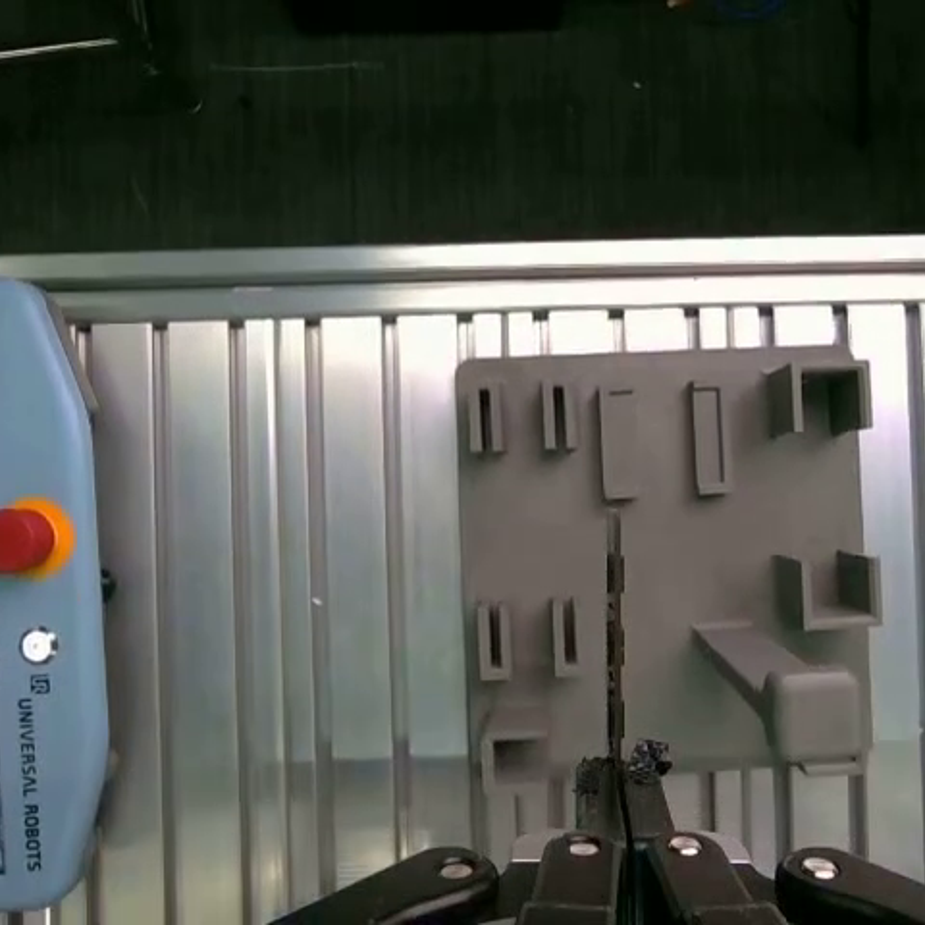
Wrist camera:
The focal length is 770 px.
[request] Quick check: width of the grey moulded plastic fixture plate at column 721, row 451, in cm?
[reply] 20.0 cm
